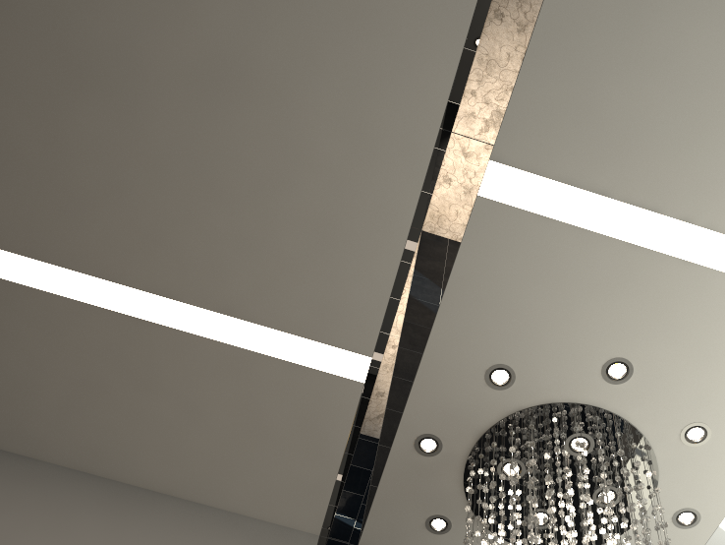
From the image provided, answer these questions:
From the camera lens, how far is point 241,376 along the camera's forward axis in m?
5.55

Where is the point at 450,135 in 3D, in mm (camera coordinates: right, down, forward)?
(463, -691, 4712)

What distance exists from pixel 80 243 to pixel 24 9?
4.05 ft

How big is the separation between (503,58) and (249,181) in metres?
1.50

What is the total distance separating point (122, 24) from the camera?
186 inches

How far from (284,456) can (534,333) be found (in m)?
1.94

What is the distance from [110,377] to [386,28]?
2.82 m

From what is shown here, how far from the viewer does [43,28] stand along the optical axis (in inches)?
189

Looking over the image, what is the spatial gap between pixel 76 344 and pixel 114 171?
124 cm

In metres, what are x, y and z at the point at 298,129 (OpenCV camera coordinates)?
(-0.34, -0.73, 4.82)

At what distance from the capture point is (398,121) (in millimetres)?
4721

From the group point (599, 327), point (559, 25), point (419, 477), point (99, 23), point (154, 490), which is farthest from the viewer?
point (154, 490)

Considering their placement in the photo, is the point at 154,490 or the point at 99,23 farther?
the point at 154,490

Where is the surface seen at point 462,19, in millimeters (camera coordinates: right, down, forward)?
(487, -1180, 4473)

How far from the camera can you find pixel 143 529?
5.73 m

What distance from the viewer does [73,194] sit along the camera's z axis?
516 cm

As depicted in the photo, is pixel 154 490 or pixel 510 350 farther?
pixel 154 490

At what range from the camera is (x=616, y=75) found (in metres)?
4.47

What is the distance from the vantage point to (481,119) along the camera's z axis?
466cm

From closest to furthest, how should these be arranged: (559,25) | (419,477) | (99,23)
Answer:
1. (559,25)
2. (99,23)
3. (419,477)

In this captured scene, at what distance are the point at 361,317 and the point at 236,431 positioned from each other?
128 centimetres

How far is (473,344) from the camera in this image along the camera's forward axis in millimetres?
5211

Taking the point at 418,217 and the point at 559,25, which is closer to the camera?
the point at 559,25
